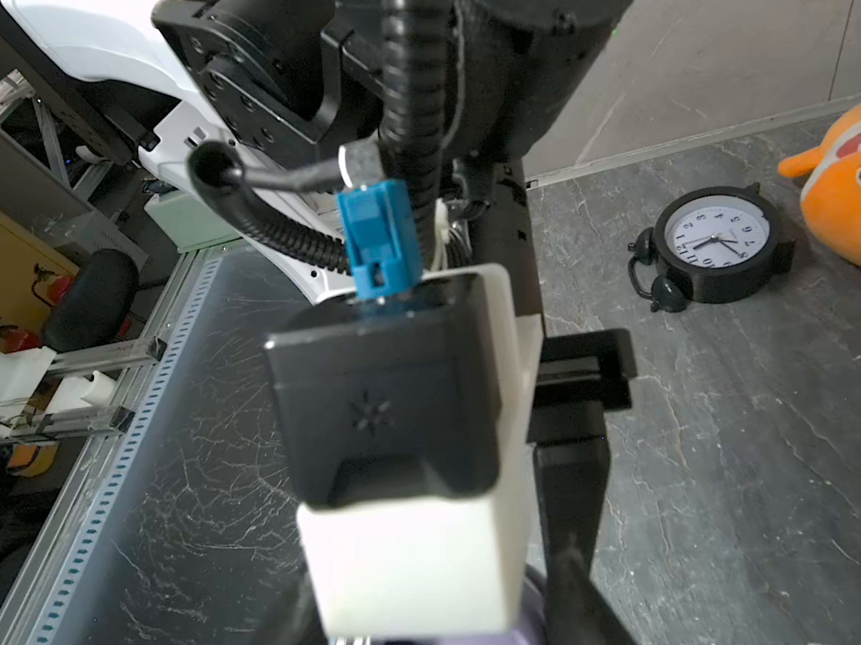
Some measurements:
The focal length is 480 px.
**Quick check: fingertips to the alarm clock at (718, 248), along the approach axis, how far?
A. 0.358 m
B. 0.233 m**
A. 0.358 m

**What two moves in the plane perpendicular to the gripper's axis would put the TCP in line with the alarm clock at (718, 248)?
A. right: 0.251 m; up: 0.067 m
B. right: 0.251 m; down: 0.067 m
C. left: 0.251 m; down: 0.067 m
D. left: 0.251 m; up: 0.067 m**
B. right: 0.251 m; down: 0.067 m

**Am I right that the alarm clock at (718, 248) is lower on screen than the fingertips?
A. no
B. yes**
A. no

